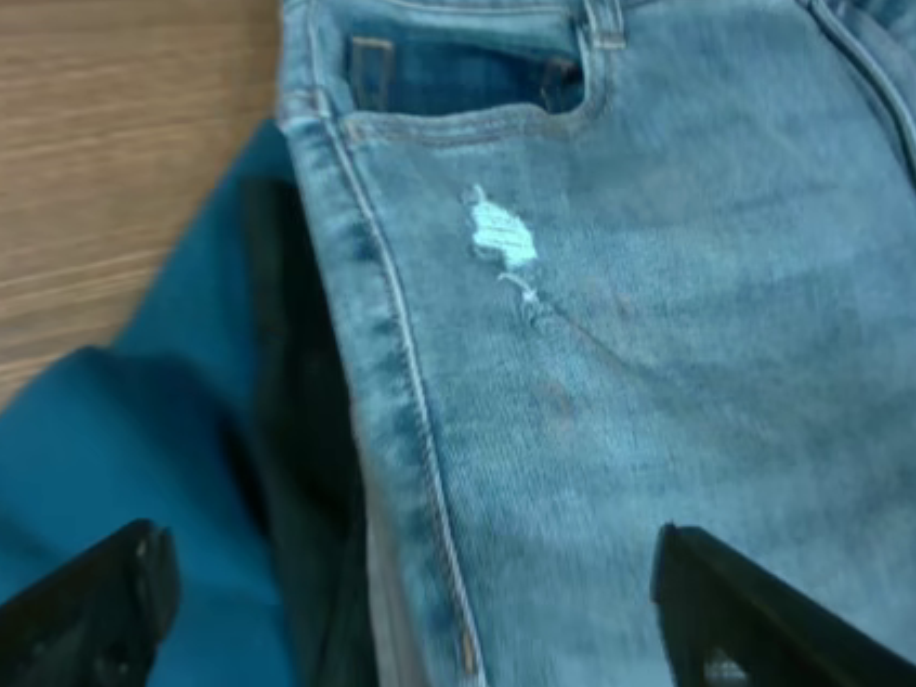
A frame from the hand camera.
Query: sideways + vertical offset from gripper axis to the light blue denim jeans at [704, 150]
A rough figure will do.
Result: 4 in to the right; 1 in up
Query: Operator check: the teal-blue cloth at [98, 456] left or right of TCP?
Result: left
Query: how far in front of the tool tip is the light blue denim jeans, along the approach
A rough figure will do.
Result: 6 in
Query: Would a 4 in advance of the TCP along its approach vector fall short of the teal-blue cloth? (Y/N)
Result: N
